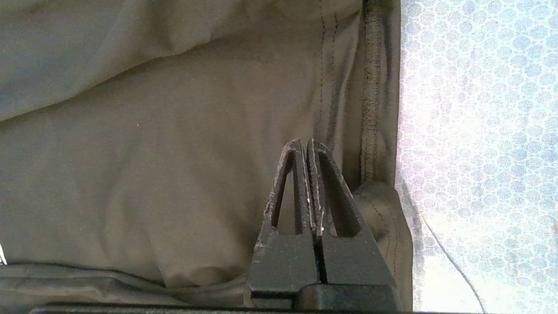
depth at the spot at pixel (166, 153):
16.9 cm
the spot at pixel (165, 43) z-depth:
14.3 cm
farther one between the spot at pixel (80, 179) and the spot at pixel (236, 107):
the spot at pixel (80, 179)
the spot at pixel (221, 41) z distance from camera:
14.7 cm
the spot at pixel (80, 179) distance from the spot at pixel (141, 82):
8.3 cm
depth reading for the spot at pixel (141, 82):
16.2 cm
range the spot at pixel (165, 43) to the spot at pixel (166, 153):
6.2 cm
